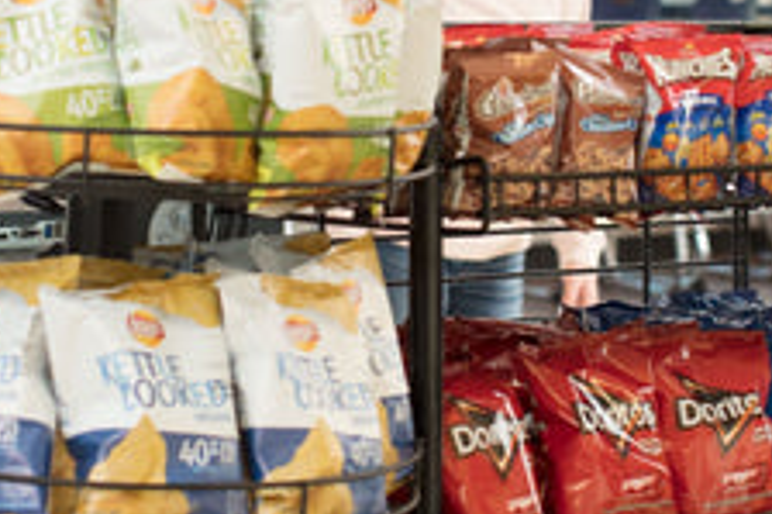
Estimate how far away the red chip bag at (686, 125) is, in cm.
181.1
